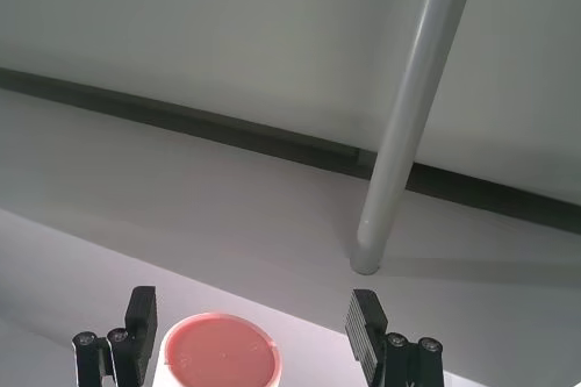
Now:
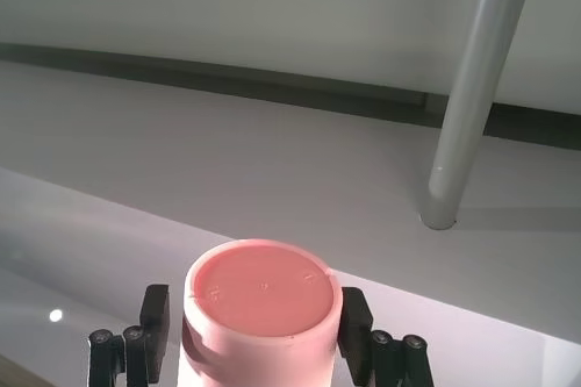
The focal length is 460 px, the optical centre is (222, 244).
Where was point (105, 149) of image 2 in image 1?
[53, 175]
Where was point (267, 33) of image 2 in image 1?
[218, 80]
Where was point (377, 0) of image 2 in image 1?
[318, 64]
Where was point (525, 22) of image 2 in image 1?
[440, 99]
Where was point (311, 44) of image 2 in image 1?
[258, 95]
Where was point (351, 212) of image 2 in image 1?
[288, 253]
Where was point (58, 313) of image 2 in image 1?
out of view
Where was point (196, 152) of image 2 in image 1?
[145, 185]
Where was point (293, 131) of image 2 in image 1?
[238, 172]
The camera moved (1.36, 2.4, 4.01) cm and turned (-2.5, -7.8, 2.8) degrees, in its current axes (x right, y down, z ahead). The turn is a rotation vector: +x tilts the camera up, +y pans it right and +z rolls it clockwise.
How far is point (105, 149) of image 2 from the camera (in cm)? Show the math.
Same point in image 1: (53, 175)
Lens distortion: small
Corrected for the turn = (53, 175) rotated by (2.5, 7.8, -2.8) degrees = (117, 164)
Disparity in y = 164 - 149 = 15 px
Pixels from centre = 164 - 244 = -80 px
Depth = (focal length * move down - pixels from centre * move ahead) / disparity = (460 * 2.4 - (-80) * 4.01) / 15 = (1104 - (-320.8)) / 15 = 1424.8 / 15 = 95.0 cm
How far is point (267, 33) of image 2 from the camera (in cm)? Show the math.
Same point in image 1: (218, 80)
Lens distortion: small
Corrected for the turn = (218, 80) rotated by (2.5, 7.8, -2.8) degrees = (273, 55)
Disparity in y = 55 - 33 = 22 px
Pixels from centre = 55 - 244 = -189 px
Depth = (focal length * move down - pixels from centre * move ahead) / disparity = (460 * 2.4 - (-189) * 4.01) / 22 = (1104 - (-757.89)) / 22 = 1861.89 / 22 = 84.6 cm
